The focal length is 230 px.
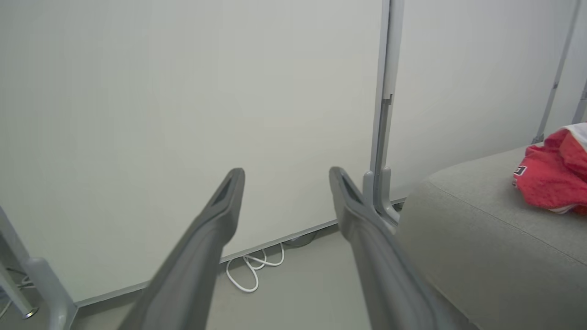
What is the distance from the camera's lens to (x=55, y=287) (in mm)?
514

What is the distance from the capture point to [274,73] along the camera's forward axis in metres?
0.56

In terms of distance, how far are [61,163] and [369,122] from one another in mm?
795

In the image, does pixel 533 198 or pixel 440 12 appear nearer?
pixel 533 198

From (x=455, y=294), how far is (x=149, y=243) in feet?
2.39

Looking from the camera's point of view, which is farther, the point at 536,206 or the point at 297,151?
the point at 297,151

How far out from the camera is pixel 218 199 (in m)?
0.09

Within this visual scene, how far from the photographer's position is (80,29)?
0.39 metres

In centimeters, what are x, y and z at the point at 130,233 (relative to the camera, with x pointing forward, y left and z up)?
(55.0, 41.0, -18.8)

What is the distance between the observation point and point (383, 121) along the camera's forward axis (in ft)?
2.46

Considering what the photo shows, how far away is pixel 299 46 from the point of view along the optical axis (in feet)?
1.83

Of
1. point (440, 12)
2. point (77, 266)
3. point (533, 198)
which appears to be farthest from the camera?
point (440, 12)

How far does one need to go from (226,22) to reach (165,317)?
1.827 feet

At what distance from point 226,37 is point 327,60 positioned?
0.862 ft

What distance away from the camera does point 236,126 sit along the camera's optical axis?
0.57 metres

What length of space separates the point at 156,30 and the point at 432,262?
2.529 feet

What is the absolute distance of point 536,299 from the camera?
316 millimetres

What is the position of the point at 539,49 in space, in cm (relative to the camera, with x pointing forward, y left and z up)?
(91.8, -107.9, 48.2)

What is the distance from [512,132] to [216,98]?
4.470ft

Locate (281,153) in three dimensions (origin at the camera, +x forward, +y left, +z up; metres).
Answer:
(0.640, 0.035, 0.015)

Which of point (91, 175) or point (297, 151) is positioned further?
point (297, 151)

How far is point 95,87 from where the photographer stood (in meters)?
0.43

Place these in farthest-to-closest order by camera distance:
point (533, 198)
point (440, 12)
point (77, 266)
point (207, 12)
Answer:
point (440, 12) > point (77, 266) > point (207, 12) > point (533, 198)
